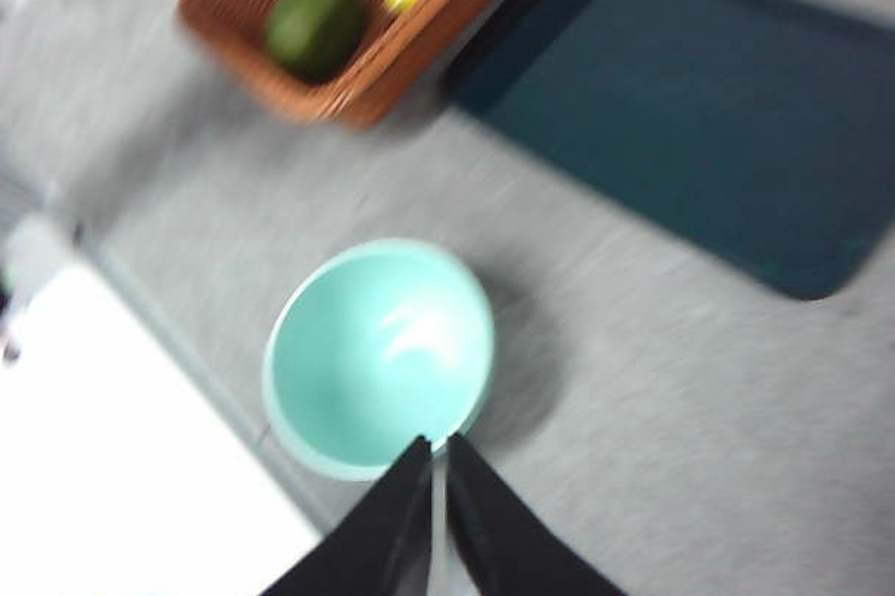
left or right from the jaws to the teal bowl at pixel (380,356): Left
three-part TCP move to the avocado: Left 82 millimeters, up 79 millimeters and forward 379 millimeters
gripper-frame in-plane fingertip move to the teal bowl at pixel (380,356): Left 32 millimeters and down 98 millimeters
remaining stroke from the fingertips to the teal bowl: 239 millimeters
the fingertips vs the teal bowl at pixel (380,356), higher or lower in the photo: Lower
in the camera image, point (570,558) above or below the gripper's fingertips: Below
